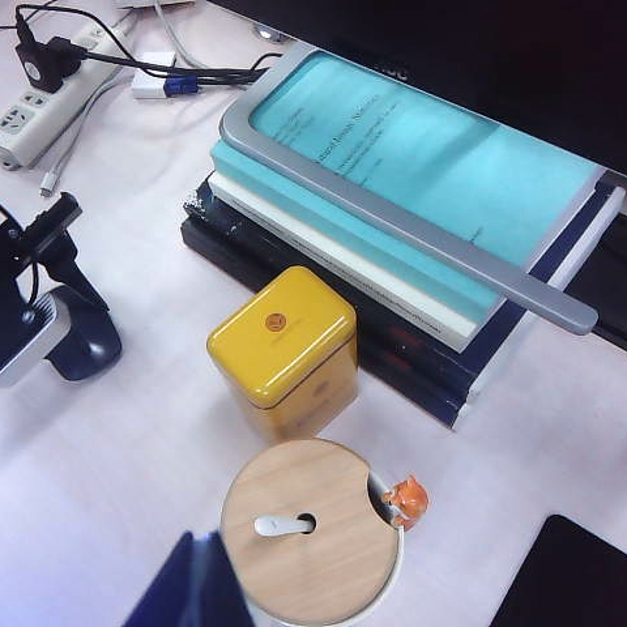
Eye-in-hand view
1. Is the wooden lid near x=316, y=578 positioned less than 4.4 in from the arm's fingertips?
No
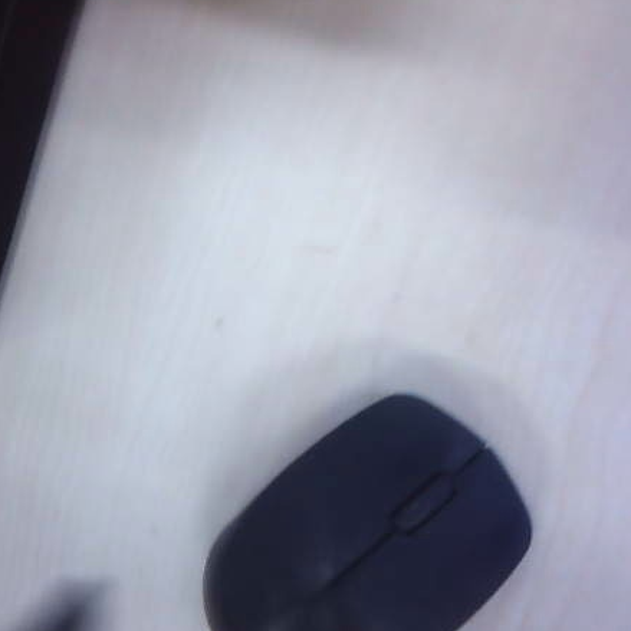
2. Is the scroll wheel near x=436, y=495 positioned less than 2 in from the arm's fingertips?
No
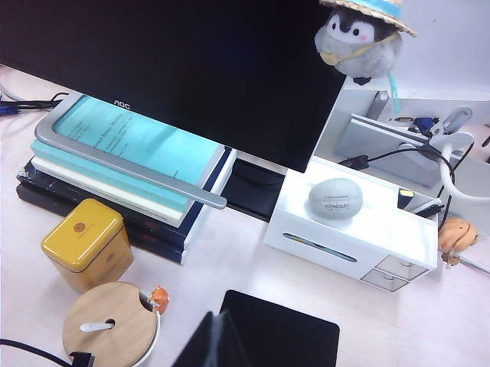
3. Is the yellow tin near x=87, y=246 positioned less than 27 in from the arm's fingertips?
Yes
